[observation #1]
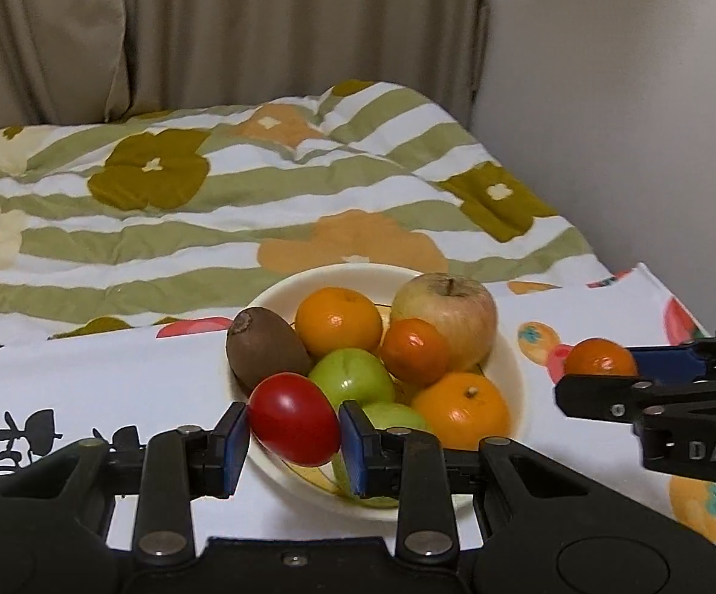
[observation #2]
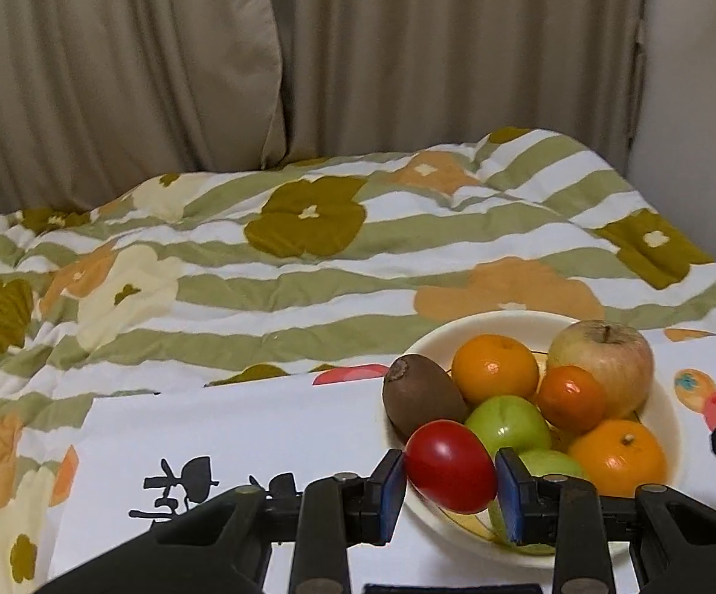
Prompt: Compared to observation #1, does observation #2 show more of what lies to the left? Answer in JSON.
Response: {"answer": "yes"}

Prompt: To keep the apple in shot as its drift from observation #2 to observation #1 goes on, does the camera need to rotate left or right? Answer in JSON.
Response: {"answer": "left"}

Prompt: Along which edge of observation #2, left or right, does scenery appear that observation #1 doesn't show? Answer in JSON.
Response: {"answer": "left"}

